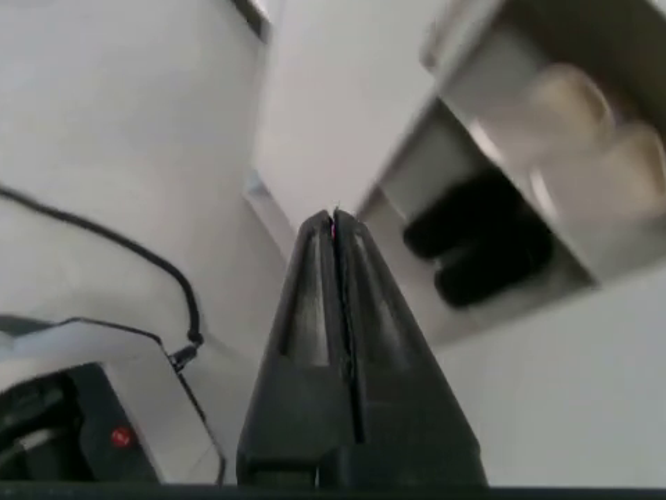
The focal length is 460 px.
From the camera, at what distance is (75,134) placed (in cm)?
93.2

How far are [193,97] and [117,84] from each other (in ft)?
0.574

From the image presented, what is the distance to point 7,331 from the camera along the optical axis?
617mm

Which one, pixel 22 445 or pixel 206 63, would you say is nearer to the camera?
pixel 22 445

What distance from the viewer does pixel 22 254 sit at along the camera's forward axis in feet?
2.667

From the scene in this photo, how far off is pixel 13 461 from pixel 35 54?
0.879 metres

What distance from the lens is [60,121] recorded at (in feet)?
3.068

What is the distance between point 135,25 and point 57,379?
35.03 inches

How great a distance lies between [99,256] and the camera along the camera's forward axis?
0.849 meters

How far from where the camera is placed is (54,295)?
2.628ft

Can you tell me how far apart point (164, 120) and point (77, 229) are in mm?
314

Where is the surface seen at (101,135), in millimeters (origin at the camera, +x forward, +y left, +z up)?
(945, 500, 248)

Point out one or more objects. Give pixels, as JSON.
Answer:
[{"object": "black cable", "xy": [97, 229]}, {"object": "black slippers", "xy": [482, 236]}]

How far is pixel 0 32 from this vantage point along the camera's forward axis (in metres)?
0.989

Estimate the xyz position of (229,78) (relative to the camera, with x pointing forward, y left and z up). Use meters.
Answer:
(1.085, 0.252, 0.417)

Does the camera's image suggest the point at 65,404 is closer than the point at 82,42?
Yes

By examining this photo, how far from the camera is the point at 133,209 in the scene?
0.899 meters
